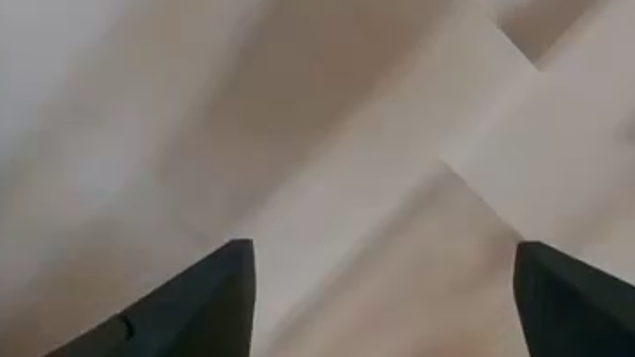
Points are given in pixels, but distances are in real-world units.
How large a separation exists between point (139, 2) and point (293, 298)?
0.102m

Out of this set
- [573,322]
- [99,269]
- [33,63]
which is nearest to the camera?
[573,322]

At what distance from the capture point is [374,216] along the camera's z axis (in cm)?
18.5

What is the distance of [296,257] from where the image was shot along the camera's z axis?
0.615 ft

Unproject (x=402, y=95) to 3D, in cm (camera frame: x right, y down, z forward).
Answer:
(2.6, -2.5, 17.4)

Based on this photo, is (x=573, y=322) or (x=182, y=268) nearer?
(x=573, y=322)

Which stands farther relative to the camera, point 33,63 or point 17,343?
point 17,343

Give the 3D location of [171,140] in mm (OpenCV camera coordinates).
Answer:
(-43, -11, 174)

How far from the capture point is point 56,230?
0.180 m

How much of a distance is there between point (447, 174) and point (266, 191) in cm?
5.7

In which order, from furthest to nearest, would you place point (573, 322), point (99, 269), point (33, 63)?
point (99, 269), point (33, 63), point (573, 322)

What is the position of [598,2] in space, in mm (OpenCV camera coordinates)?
(83, -52, 169)

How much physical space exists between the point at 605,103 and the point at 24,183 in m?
0.179

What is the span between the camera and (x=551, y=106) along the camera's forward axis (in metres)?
0.177

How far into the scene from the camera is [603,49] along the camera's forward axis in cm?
17.3

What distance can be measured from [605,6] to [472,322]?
109 millimetres

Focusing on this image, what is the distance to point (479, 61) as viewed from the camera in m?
0.172

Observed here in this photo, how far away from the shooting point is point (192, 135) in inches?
6.84

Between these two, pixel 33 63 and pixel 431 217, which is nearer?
pixel 33 63

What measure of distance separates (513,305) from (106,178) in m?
0.139

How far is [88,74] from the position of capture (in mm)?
166

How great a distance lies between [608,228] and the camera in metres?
0.191

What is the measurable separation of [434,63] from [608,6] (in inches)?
2.14
